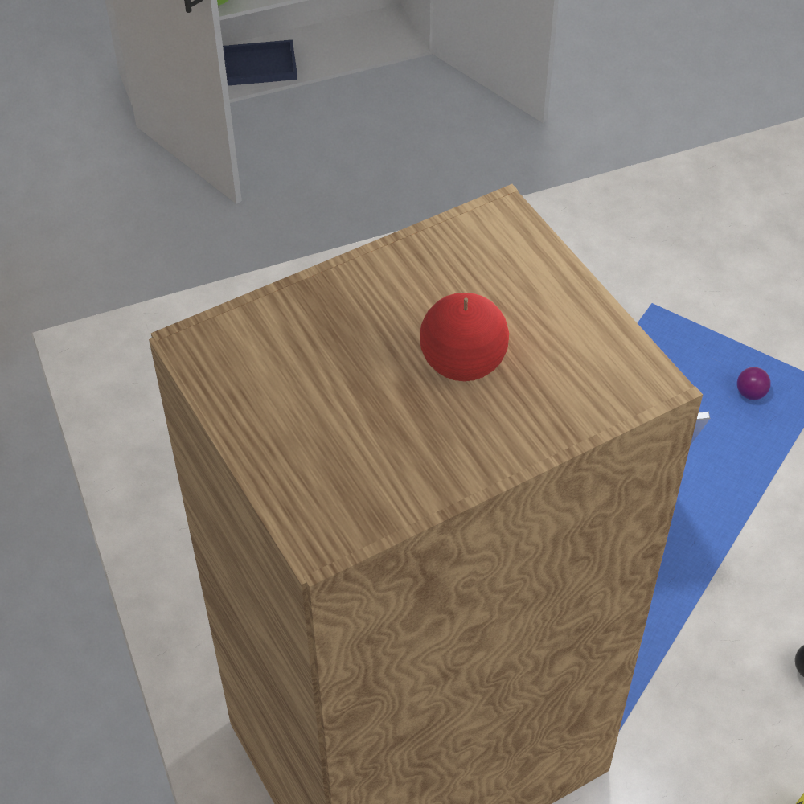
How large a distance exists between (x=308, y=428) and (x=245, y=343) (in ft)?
0.292

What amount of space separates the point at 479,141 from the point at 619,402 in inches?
86.98

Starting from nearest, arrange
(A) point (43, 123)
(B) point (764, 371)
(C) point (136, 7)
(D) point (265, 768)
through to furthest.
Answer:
(D) point (265, 768)
(B) point (764, 371)
(C) point (136, 7)
(A) point (43, 123)

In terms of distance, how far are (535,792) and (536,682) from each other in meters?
0.242

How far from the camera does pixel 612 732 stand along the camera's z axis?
1410 millimetres

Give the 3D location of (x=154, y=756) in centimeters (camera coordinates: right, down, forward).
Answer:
(-38.2, 54.8, 227.2)

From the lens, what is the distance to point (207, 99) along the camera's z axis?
2.857 m

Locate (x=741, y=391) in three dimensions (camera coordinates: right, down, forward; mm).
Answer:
(408, -13, 1769)

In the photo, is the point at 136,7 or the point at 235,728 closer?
the point at 235,728

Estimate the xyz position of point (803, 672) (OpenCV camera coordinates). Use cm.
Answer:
(41.9, 28.2, 153.4)

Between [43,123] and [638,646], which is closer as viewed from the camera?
[638,646]

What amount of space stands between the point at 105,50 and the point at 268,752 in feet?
7.705

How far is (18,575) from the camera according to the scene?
247.7cm

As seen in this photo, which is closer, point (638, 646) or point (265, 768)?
point (638, 646)

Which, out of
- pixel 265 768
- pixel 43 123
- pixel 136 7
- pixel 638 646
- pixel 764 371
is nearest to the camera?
pixel 638 646

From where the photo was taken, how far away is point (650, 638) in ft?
5.193

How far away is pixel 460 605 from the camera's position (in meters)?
1.047

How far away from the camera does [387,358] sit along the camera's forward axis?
1034mm

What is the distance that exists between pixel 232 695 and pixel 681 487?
23.43 inches

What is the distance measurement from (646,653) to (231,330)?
0.721 metres

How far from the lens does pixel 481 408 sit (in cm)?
100.6

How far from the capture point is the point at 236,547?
3.509 ft

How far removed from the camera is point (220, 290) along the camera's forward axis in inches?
74.93
